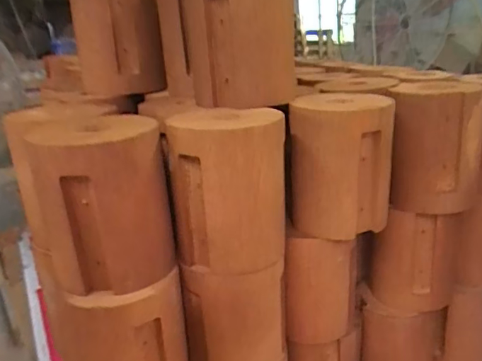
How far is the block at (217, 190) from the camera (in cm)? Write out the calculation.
Endpoints: (225, 108), (225, 272)
Physical span ≈ 11.3 cm
Span in pixels = 272 - 108 = 164 px
Focal length ≈ 470 px
Depth = focal length × physical span / span in pixels = 470 × 11.3 / 164 = 32.4 cm
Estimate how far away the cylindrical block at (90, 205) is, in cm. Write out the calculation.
Endpoints: (89, 119), (117, 294)
Physical span ≈ 11.5 cm
Span in pixels = √((117 - 89)² + (294 - 119)²) = 177 px
Depth = focal length × physical span / span in pixels = 470 × 11.5 / 177 = 30.5 cm
